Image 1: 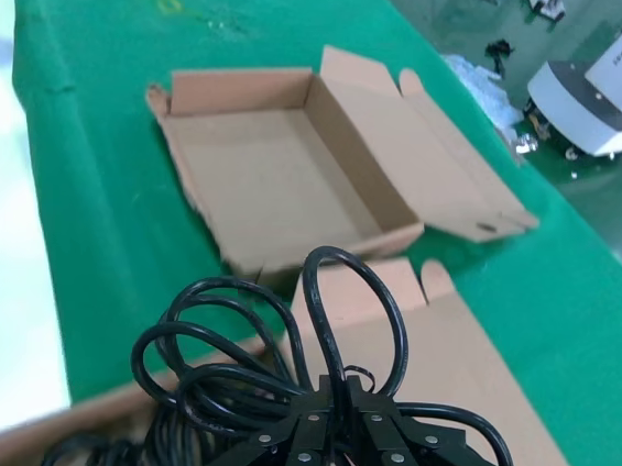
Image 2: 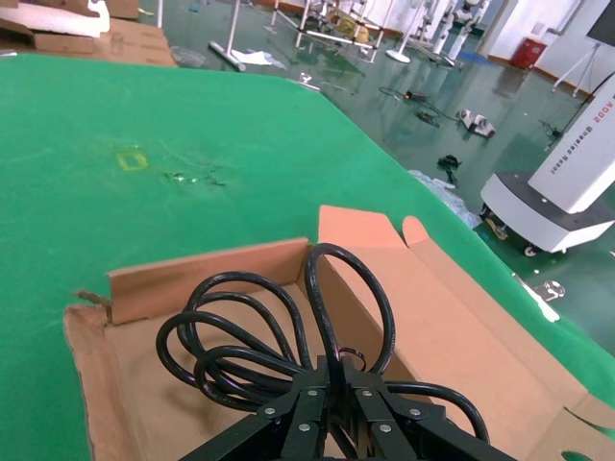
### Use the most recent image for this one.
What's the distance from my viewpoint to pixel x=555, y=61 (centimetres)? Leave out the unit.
569.1

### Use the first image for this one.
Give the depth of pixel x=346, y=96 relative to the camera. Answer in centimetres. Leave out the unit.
52.7

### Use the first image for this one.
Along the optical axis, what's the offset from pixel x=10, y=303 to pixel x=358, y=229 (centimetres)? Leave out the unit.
14.6

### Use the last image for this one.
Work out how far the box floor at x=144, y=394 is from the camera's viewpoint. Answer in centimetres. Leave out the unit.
25.7

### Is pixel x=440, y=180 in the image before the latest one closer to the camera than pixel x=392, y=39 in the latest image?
Yep

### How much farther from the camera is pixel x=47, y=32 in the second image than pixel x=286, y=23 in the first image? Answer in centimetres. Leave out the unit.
64.9

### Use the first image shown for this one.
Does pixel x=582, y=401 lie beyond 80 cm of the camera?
Nope

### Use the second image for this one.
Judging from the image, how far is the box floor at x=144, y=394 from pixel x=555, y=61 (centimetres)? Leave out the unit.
721.3

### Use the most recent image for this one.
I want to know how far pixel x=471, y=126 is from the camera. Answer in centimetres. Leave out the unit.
353.8

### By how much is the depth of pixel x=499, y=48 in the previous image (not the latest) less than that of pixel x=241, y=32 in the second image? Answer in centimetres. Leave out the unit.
101.6

